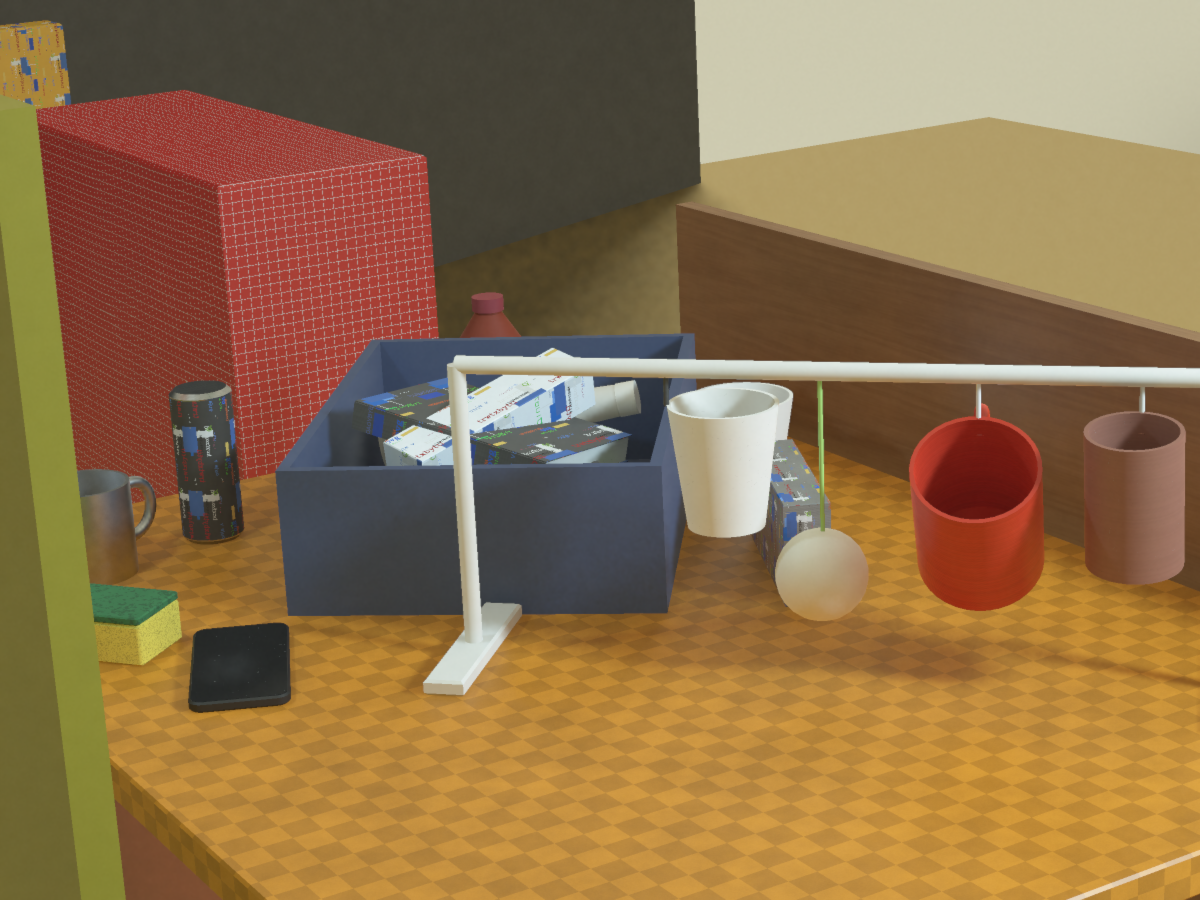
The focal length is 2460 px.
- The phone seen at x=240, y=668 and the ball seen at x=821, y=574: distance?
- 0.44 metres
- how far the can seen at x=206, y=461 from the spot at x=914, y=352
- 0.63 metres
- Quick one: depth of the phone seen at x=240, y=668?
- 1.82 metres
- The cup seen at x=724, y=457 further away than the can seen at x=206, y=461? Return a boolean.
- false
